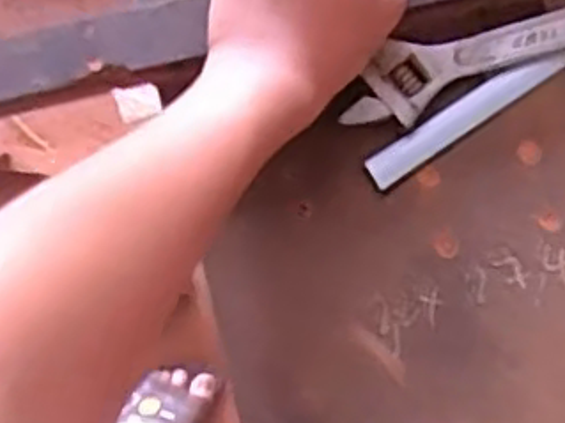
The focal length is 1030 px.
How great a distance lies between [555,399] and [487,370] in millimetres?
34

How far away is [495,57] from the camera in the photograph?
20.86 inches

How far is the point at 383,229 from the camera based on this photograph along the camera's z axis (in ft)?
1.68

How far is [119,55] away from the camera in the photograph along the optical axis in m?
0.50

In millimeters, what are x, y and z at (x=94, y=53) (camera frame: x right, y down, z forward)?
(-90, -75, 493)

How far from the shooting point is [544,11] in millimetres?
545

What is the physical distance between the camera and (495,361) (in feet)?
1.65

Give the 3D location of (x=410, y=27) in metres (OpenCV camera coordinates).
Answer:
(0.064, -0.092, 0.521)

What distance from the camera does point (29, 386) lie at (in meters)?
0.27

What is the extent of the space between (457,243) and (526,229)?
0.118 ft

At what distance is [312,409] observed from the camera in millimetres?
491

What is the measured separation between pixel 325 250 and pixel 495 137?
0.351 ft

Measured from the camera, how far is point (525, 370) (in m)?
0.50

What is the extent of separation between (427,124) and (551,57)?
77 millimetres

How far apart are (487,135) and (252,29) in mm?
141

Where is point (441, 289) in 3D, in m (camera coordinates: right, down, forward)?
(0.078, 0.038, 0.510)

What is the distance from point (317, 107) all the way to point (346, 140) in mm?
51

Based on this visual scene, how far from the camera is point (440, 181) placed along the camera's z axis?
0.52 meters
